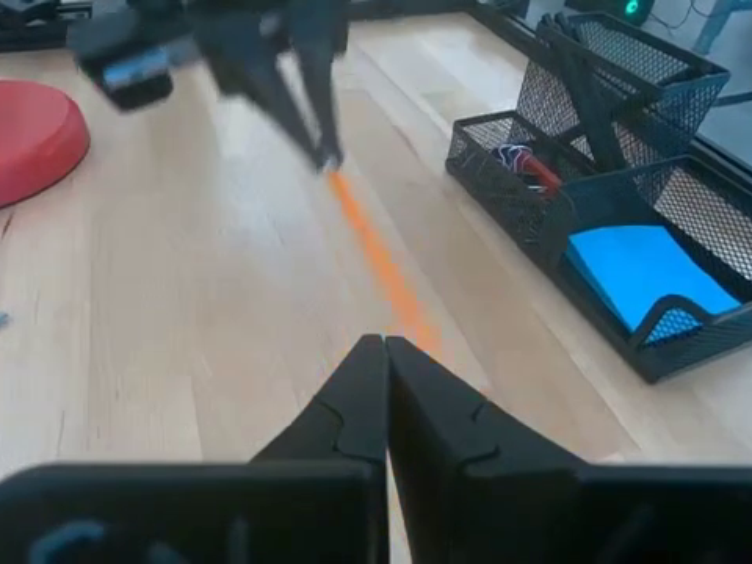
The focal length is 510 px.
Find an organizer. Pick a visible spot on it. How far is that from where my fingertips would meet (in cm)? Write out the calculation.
Where the fingertips would meet: pixel (389, 367), depth ≈ 10.9 cm
Organizer: pixel (646, 86), depth ≈ 27.9 cm
Forward = object depth - fingertip depth = 27.9 - 10.9 = 17.0 cm
Right of the fingertips ≈ 15.9 cm
Down from the fingertips ≈ -12.5 cm
Straight-line distance = √(forward² + right² + down²) = √(17.0² + 15.9² + (-12.5)²) = 26.4 cm
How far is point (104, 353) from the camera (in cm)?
25.9
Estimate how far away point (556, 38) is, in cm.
31.5
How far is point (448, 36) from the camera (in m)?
0.572
